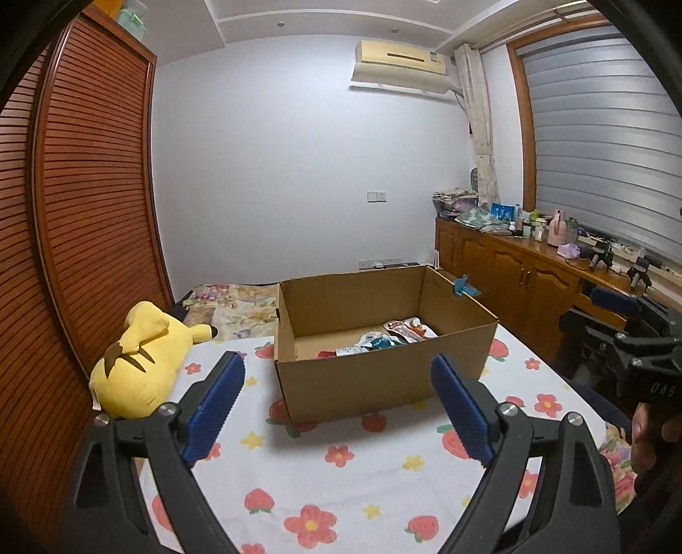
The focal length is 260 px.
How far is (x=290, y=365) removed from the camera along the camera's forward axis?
27.0cm

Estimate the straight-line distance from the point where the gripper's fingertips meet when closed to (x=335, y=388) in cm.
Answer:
19.1

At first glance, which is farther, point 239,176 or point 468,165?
point 468,165

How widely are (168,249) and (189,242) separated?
22.8 cm

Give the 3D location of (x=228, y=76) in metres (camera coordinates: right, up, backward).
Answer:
(-0.915, 1.710, -1.513)

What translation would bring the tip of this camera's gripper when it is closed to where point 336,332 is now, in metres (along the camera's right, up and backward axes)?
(-0.007, -0.067, -0.404)

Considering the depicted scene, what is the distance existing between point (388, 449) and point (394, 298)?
1.042 ft

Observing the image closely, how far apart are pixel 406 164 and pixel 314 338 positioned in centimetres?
204.5

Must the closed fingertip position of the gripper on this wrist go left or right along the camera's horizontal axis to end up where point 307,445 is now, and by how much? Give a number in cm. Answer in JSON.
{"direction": "left", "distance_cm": 4.1}

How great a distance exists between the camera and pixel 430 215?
2.294 meters

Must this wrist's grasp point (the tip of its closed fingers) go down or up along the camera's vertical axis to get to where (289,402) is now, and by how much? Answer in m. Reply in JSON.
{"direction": "down", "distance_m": 0.114}

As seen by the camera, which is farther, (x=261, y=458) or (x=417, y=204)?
(x=417, y=204)

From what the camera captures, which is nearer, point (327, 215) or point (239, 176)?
point (239, 176)

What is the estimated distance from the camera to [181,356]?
63.6 cm

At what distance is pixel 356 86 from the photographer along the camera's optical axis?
5.744 ft

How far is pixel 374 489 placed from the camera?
226 millimetres

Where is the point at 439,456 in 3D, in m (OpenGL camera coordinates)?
(0.125, -0.216, -0.257)

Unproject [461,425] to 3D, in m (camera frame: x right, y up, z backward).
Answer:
(0.045, -0.052, -0.079)

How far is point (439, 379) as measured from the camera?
10.4cm

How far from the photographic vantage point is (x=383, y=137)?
1.961 m

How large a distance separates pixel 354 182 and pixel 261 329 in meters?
1.499

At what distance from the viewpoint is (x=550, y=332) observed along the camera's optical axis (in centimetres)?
109.5

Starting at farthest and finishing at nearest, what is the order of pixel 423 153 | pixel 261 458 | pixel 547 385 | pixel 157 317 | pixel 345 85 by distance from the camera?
1. pixel 423 153
2. pixel 345 85
3. pixel 157 317
4. pixel 547 385
5. pixel 261 458

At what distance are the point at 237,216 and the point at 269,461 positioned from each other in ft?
6.679

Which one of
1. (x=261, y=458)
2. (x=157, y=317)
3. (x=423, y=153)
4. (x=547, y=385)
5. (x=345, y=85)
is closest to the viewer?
(x=261, y=458)

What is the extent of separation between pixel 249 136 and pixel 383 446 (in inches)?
85.23

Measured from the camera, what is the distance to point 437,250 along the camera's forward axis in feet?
7.771
